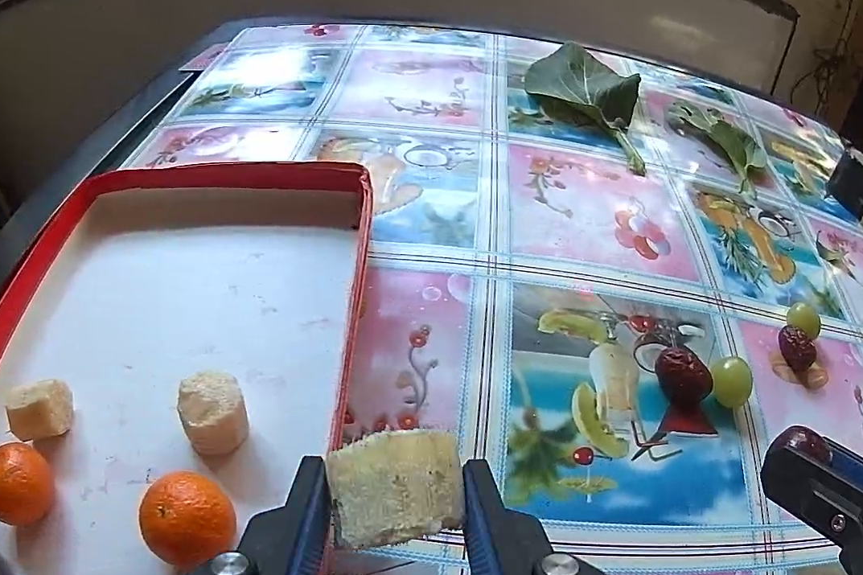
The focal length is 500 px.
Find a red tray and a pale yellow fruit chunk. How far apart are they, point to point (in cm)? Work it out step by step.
Red tray: pixel (355, 314), depth: about 20.8 cm
Pale yellow fruit chunk: pixel (396, 484), depth: about 10.2 cm
Offset in the image plane: about 4.5 cm
Depth offset = 20.8 - 10.2 = 10.6 cm
Distance = sqrt(offset in the image plane^2 + depth offset^2) = sqrt(4.5^2 + 10.6^2) = 11.5 cm
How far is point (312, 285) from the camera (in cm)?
25.5
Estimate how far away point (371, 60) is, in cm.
42.9
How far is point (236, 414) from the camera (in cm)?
18.6
